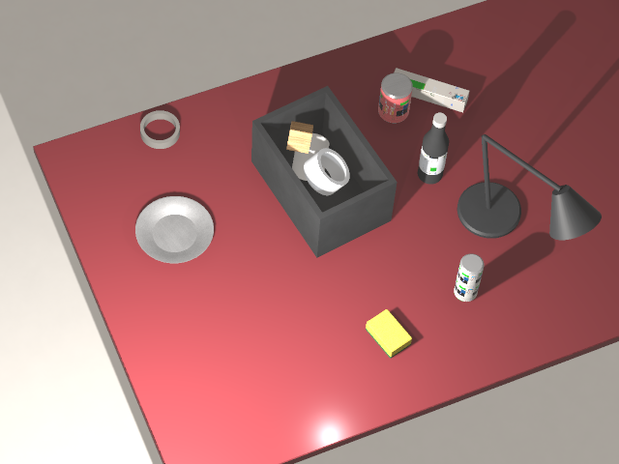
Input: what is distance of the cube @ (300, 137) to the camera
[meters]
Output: 4.15
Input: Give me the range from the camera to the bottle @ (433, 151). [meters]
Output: 4.17
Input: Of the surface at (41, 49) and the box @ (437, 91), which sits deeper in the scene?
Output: surface at (41, 49)
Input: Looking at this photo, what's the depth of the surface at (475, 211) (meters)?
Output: 4.23
